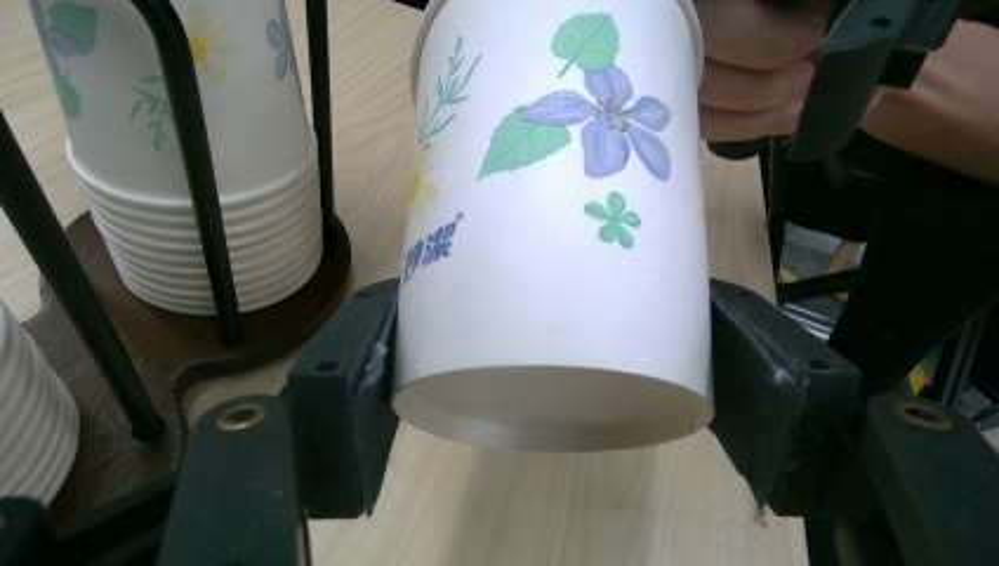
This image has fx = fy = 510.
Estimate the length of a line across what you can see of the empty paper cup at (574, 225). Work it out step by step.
Real size ≈ 4.7 cm
Endpoints: (406, 225), (705, 225)
Size in pixels = 705 - 406 = 299 px
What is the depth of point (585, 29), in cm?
7.7
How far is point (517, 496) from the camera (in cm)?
17.4
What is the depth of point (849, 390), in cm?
6.1
